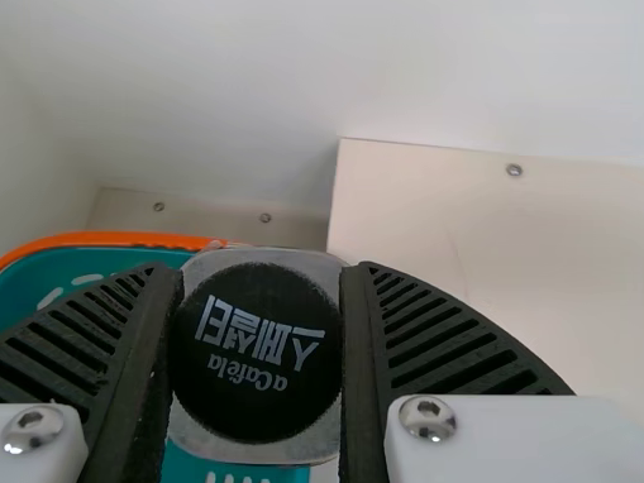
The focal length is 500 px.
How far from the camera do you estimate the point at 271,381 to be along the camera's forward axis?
104 millimetres

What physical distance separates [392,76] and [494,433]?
0.383m

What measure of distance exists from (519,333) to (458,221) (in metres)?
0.108

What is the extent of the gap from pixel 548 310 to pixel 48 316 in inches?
16.00

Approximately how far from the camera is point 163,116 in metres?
0.487

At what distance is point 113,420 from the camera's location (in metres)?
0.074

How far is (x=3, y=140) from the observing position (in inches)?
17.85

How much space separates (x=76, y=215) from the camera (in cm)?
59.0

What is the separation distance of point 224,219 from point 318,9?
312 millimetres

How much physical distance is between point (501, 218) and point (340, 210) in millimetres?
146

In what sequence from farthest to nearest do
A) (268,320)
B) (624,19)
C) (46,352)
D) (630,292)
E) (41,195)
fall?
(41,195)
(630,292)
(624,19)
(268,320)
(46,352)

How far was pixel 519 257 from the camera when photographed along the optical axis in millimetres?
439

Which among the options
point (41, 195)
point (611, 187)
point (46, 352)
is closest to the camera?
point (46, 352)

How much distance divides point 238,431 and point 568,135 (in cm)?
44.7

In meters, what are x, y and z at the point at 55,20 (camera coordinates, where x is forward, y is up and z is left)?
(0.392, 0.184, 0.222)

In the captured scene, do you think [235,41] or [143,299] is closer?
[143,299]

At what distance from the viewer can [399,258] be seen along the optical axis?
43.7 cm

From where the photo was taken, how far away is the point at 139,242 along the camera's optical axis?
1.296 feet

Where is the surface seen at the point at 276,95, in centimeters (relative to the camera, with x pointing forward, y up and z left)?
(44.5, 13.3, 4.2)

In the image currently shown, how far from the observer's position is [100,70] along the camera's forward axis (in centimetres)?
43.6

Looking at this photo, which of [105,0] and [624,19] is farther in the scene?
[105,0]

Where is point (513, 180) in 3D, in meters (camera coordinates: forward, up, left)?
(0.474, 0.058, -0.180)

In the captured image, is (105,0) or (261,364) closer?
(261,364)
